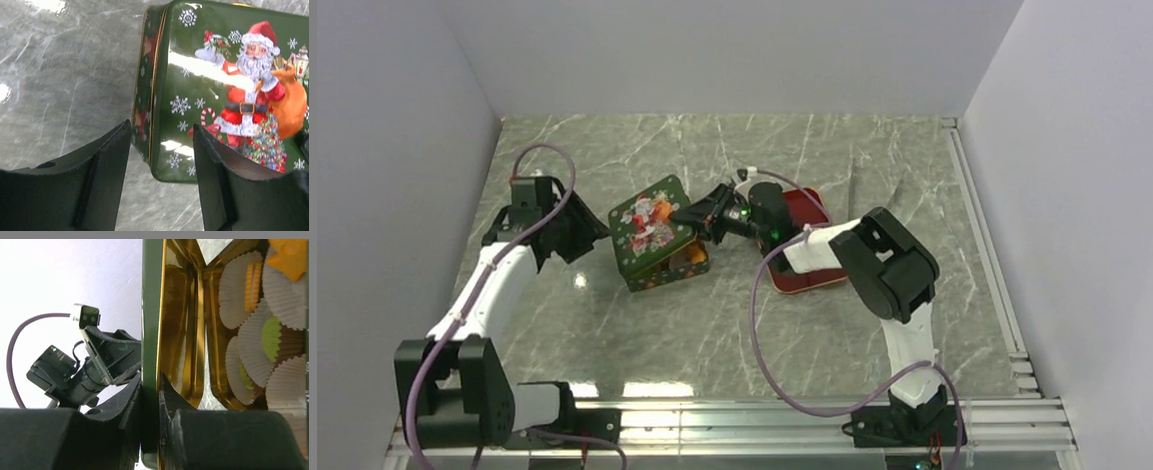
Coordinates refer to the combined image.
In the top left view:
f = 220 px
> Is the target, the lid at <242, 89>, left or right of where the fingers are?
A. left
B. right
B. right
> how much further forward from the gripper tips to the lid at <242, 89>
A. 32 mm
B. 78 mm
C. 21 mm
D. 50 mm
D. 50 mm
